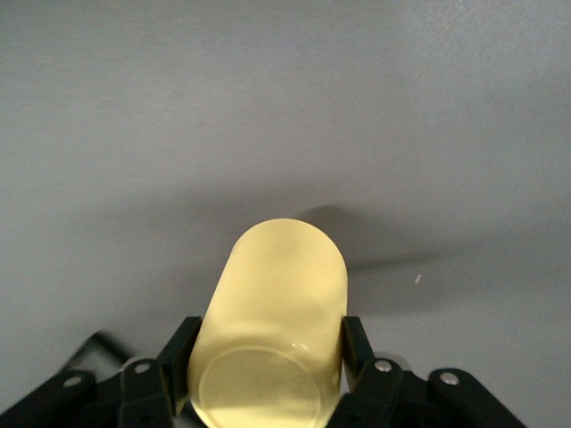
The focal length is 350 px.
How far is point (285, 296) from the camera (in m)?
0.134
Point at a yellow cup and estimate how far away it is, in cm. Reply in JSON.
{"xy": [264, 366], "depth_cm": 11.6}
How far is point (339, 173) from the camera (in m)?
0.212
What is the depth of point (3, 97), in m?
0.228
